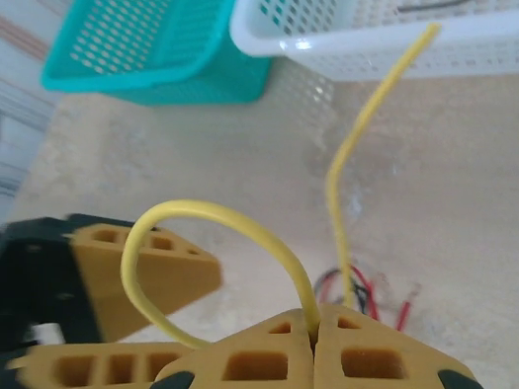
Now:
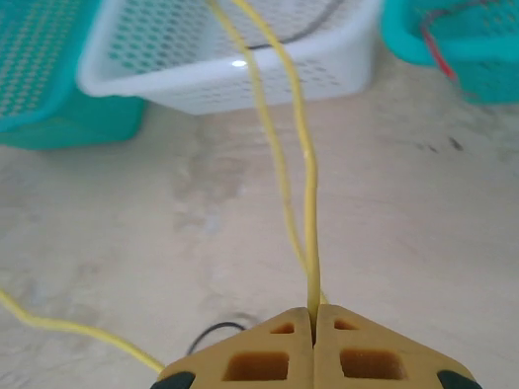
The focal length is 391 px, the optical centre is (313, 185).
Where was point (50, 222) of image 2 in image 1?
[165, 183]
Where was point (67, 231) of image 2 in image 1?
[184, 194]
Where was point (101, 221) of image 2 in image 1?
[222, 188]
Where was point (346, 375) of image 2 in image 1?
on the gripper
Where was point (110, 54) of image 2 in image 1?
[262, 7]
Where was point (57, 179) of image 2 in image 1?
[170, 138]
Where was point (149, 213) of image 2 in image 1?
[280, 186]
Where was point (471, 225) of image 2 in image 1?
out of view
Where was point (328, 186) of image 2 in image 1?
[509, 177]
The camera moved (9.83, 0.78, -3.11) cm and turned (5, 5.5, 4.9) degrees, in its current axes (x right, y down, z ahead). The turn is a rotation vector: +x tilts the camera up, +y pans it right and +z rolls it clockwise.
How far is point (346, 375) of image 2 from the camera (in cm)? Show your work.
Match in image 1: it moves with the camera, so can't triangulate
Depth by eye ≈ 7.2 cm
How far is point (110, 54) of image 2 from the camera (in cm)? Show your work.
Match in image 1: (262, 7)
Lens distortion: small
Corrected for the turn = (262, 7) rotated by (-5, -5.5, -4.9) degrees = (212, 50)
Parallax in x = 212 − 110 = 102 px
Pixels from centre = 212 − 313 = -101 px
Depth = (focal length × move right − pixels from centre × move ahead) / parallax = (391 × 9.83 − (-101) × (-3.11)) / 102 = (3843.53 − 314.11) / 102 = 3529.42 / 102 = 34.6 cm
